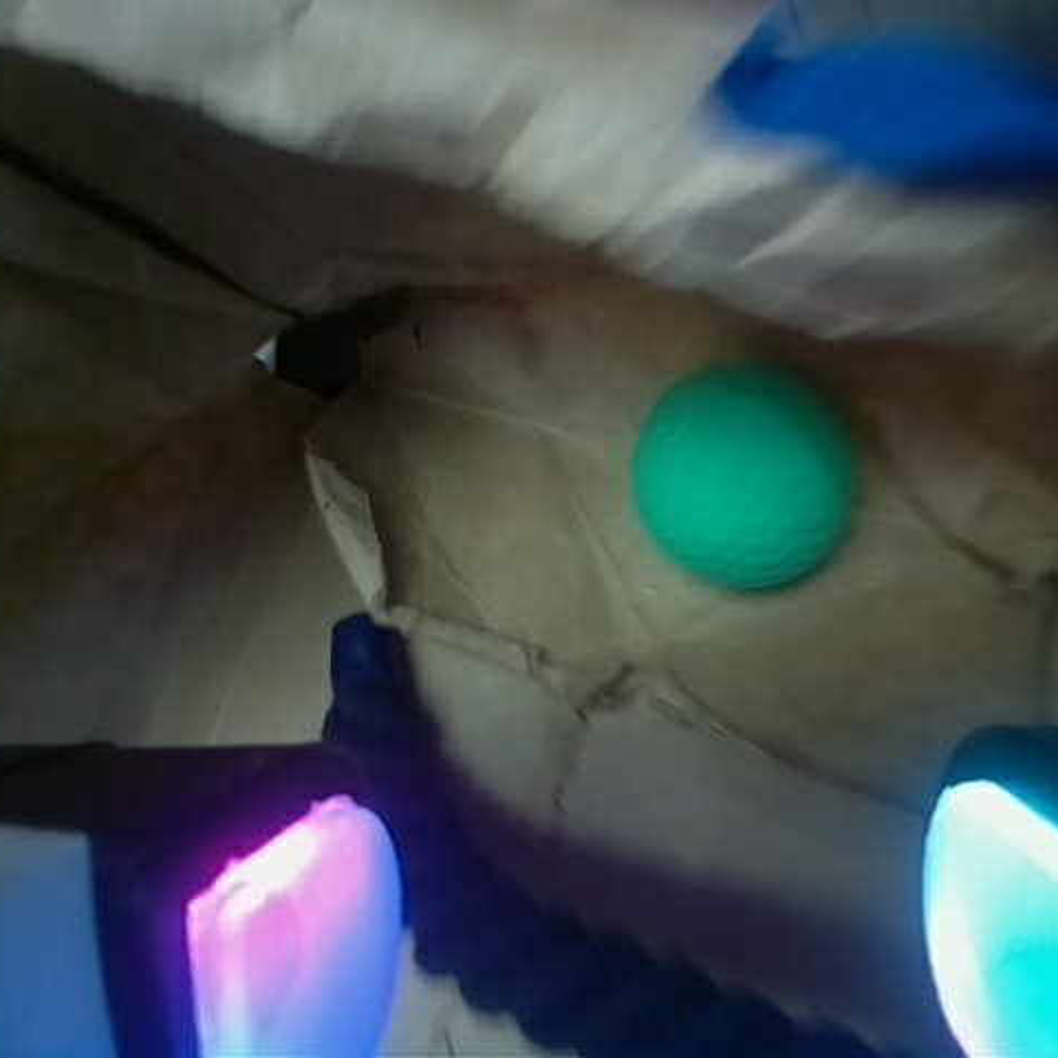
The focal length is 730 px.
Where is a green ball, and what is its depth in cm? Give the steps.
Position in the image: (746, 479)
Opposite edges: (644, 425), (849, 527)
Span in pixels = √((849 − 644)² + (527 − 425)²) = 229 px
Real span ≈ 4.0 cm
Distance from the camera = focal length × real span ÷ span in pixels = 730 × 4.0 ÷ 229 = 12.8 cm
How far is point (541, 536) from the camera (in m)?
0.141
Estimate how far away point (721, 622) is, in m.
0.137
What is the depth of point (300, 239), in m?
0.090
